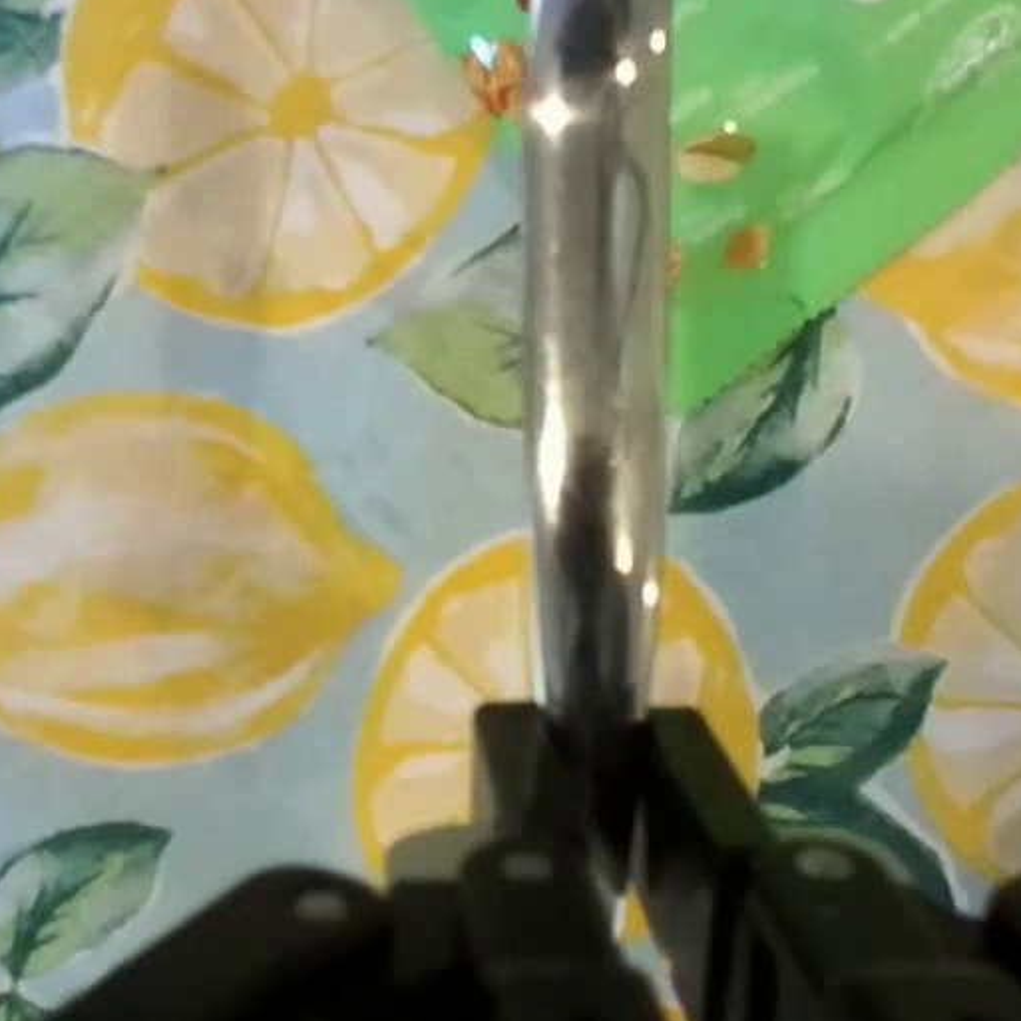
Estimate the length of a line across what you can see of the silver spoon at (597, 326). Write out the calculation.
Physical size: about 1.6 cm
Edge pixels: (525, 325), (668, 327)
Size in the image = sqrt((668 - 525)^2 + (327 - 325)^2) = 143 px
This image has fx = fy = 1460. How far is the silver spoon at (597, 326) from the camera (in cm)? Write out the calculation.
Distance from the camera = focal length * physical size / size in the image = 1460 * 1.6 / 143 = 16.3 cm
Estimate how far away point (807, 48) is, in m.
0.23
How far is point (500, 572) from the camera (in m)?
0.26
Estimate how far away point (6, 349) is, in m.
0.25
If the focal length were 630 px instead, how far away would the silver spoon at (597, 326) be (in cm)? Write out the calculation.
Distance from the camera = focal length * physical size / size in the image = 630 * 1.6 / 143 = 7.0 cm
